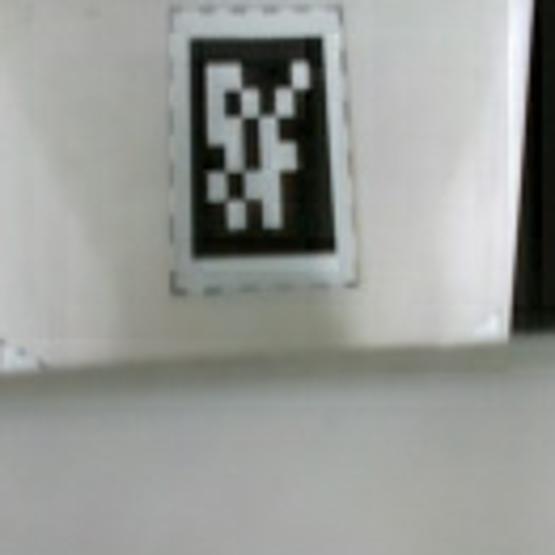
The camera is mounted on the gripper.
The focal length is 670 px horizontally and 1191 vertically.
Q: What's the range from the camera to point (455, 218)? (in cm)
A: Approx. 11.7 centimetres.
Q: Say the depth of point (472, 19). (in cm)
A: Approx. 11.4 centimetres.
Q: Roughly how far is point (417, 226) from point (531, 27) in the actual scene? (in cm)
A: Approx. 2.7 centimetres.
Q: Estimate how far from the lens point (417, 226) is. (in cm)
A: Approx. 11.5 centimetres.
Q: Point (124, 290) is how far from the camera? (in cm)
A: Approx. 11.0 centimetres.
